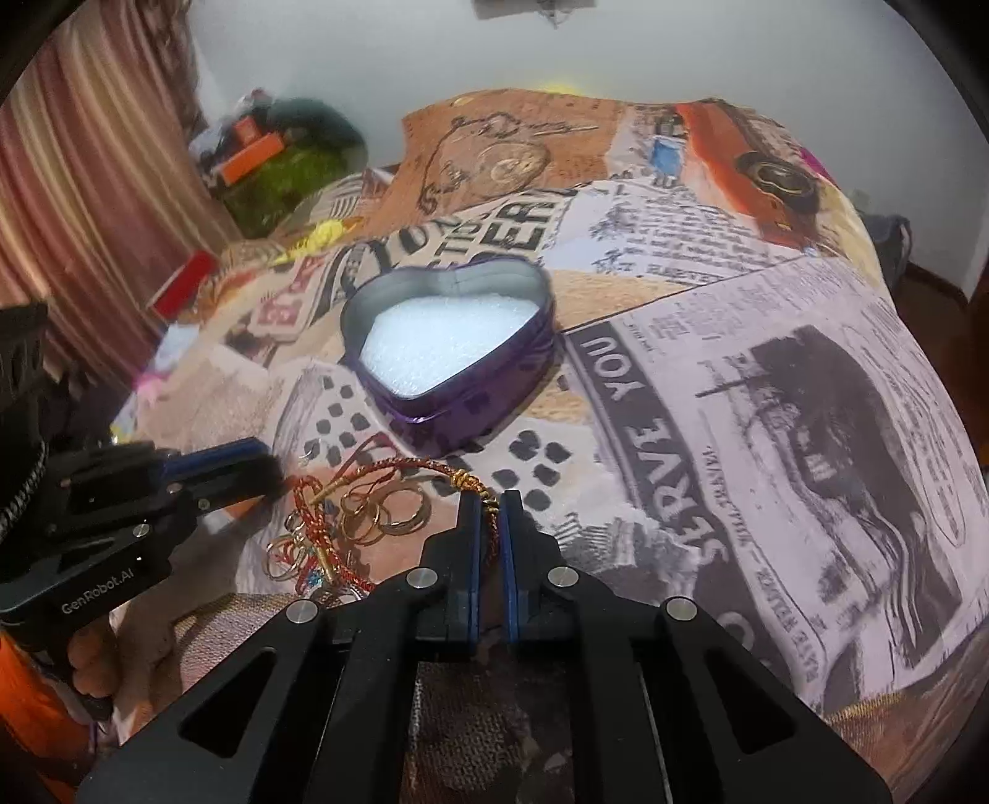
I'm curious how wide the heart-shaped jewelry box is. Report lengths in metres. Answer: 0.086 m
